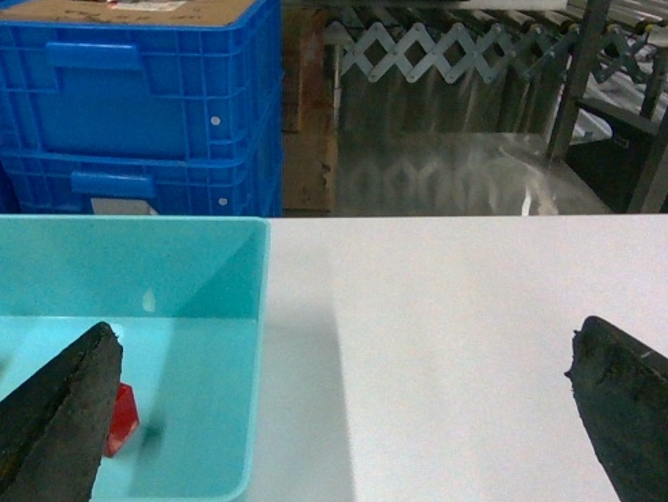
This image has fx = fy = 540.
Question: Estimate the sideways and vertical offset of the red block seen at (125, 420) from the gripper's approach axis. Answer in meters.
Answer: 0.124 m left, 0.234 m down

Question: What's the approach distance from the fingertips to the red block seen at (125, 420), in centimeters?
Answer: Roughly 16.5 cm

